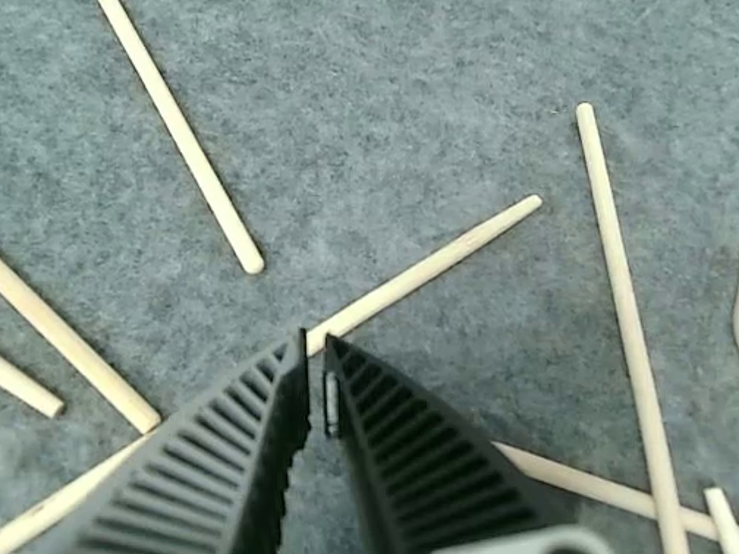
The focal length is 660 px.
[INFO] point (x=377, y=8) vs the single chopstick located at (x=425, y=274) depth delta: 3.7 cm
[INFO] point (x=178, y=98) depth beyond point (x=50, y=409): 3.7 cm
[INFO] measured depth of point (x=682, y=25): 22.5 cm
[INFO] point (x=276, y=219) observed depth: 17.9 cm
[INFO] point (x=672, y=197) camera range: 19.7 cm
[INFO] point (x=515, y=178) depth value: 19.2 cm
